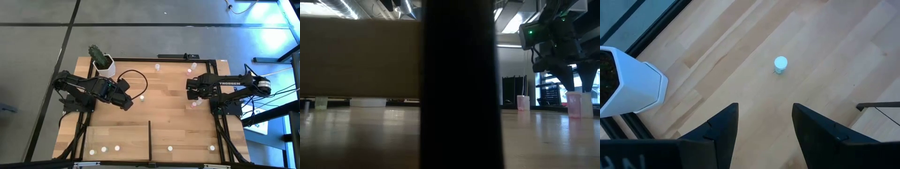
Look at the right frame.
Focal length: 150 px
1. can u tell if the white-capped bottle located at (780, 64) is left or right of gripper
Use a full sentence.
With respect to the fingers, the white-capped bottle located at (780, 64) is located on the right.
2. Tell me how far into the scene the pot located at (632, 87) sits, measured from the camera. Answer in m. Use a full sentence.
In camera coordinates, the pot located at (632, 87) has a depth of 0.293 m.
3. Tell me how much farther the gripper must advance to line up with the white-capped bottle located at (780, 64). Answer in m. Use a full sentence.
For the fingertips to be even with the white-capped bottle located at (780, 64), the arm must advance 0.213 m.
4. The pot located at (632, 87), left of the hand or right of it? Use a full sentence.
Horizontally, the pot located at (632, 87) is offset from the gripper to the left.
